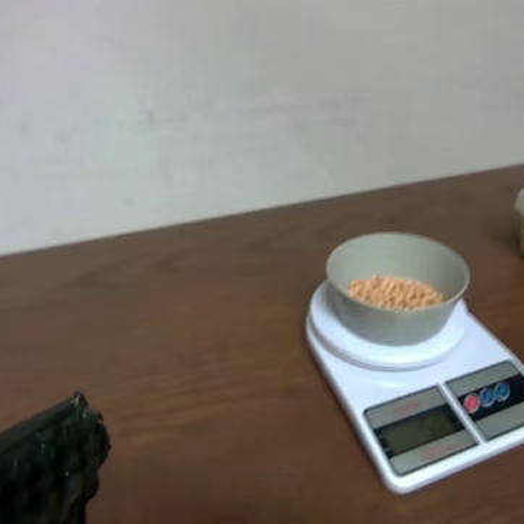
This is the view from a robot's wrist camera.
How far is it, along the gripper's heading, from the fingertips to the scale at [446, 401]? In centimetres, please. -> 21 cm
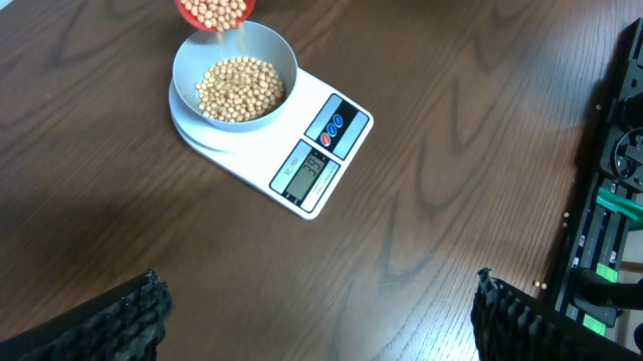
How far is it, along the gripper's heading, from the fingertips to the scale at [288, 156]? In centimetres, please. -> 27 cm
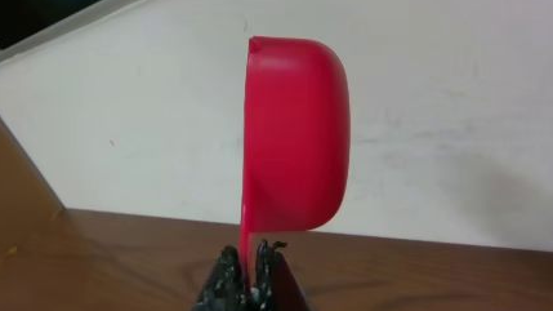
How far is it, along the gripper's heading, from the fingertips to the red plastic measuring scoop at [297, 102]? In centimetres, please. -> 2 cm
